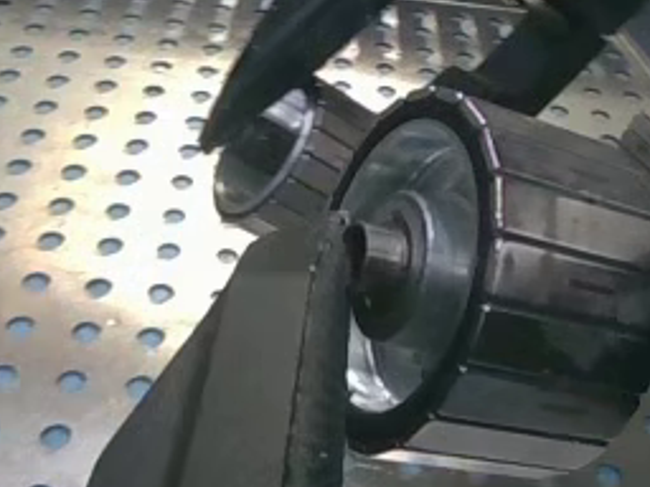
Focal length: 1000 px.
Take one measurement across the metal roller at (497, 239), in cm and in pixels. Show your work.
Real size ≈ 3.5 cm
Endpoints: (467, 464), (515, 114)
Size in pixels = √((515 − 467)² + (464 − 114)²) = 353 px
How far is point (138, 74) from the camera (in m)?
0.31
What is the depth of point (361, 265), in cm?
10.2
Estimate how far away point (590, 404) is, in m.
0.09
